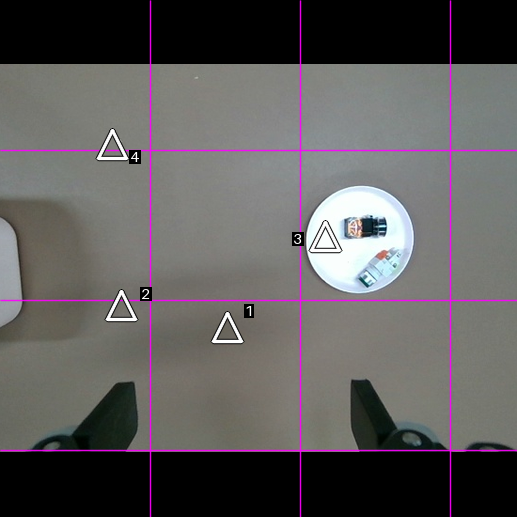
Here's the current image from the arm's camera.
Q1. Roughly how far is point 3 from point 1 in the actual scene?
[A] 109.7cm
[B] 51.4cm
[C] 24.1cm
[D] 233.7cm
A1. [C]

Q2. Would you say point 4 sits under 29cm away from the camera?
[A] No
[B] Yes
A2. [A]

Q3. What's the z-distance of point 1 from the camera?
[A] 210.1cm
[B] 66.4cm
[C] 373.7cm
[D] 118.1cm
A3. [B]

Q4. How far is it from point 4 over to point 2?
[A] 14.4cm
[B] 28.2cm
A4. [B]

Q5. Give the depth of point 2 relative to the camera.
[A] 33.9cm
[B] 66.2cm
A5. [B]

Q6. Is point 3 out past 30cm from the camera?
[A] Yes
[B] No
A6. [A]

